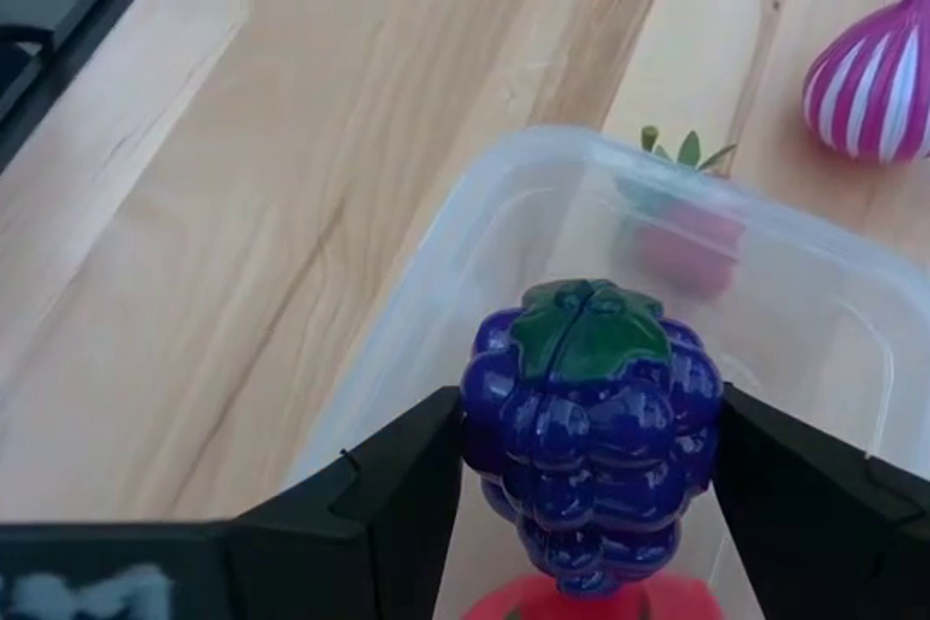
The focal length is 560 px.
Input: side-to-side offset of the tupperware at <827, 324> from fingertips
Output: Best guess: 8.5 centimeters right.
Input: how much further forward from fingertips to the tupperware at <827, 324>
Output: The tupperware at <827, 324> is 7.0 centimeters ahead.
